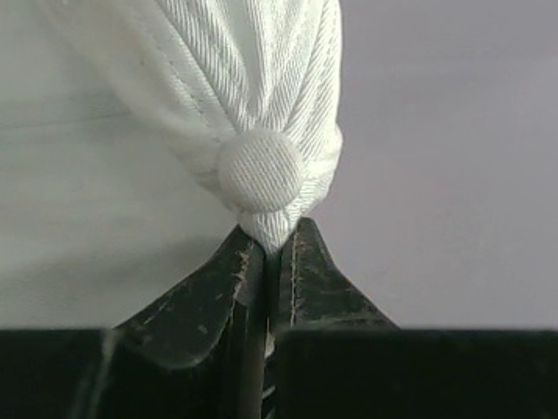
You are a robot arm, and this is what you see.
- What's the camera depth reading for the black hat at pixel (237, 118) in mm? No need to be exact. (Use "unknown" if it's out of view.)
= unknown
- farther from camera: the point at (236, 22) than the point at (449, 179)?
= Nope
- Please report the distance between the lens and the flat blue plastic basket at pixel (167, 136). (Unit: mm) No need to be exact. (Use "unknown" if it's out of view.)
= unknown
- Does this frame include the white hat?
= Yep
